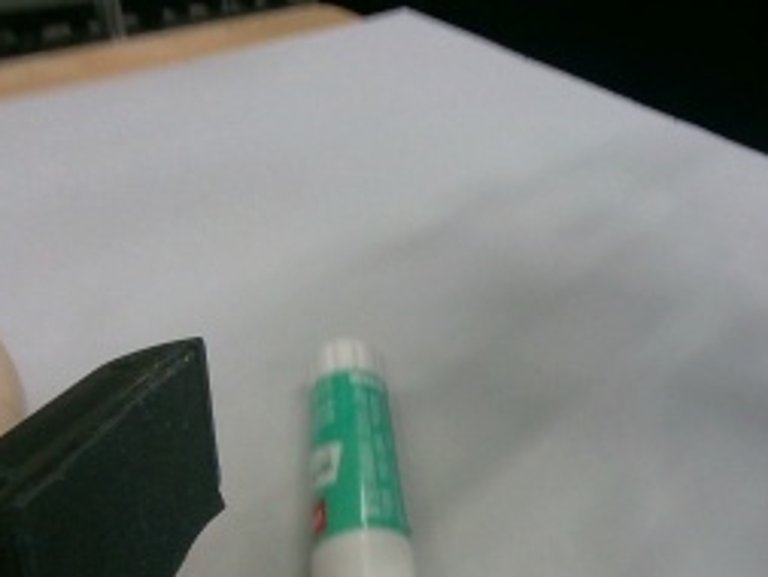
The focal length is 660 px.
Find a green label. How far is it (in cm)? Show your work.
Position in the image: (353, 454)
Endpoints: (312, 457), (393, 451)
Size in pixels = sqrt((393 - 312)**2 + (457 - 451)**2) = 81 px
Real size ~ 2.3 cm
Depth = focal length * real size / size in pixels = 660 * 2.3 / 81 = 18.7 cm
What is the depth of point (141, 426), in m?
0.069
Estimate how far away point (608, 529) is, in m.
0.203
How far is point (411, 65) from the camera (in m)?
0.458
